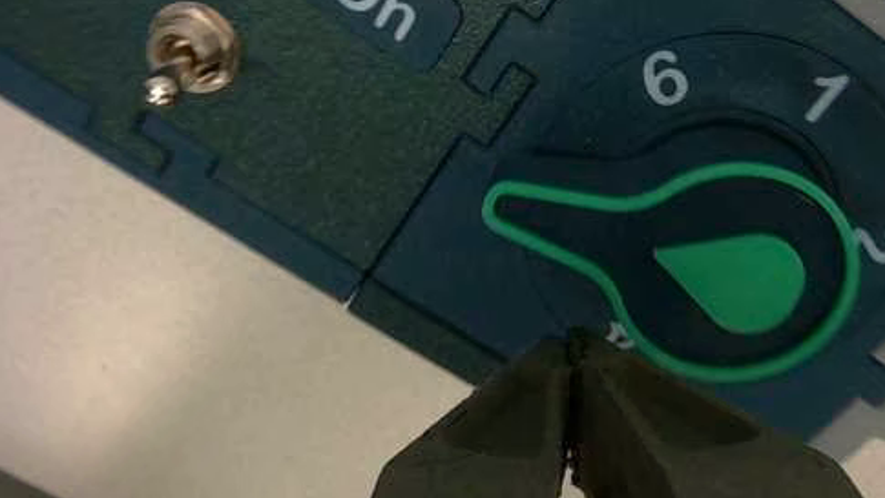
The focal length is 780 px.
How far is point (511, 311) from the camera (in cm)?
16.0
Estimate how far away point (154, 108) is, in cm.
14.8
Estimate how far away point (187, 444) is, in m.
0.297
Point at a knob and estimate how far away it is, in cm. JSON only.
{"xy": [703, 270], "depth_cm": 12.9}
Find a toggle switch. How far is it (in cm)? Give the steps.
Location: (192, 51)
Opposite edges: (146, 53), (239, 53)
Apparent span = 239 - 146 = 93 px
Physical span ~ 1.6 cm
Distance from the camera = focal length * physical span / apparent span = 780 * 1.6 / 93 = 13.4 cm
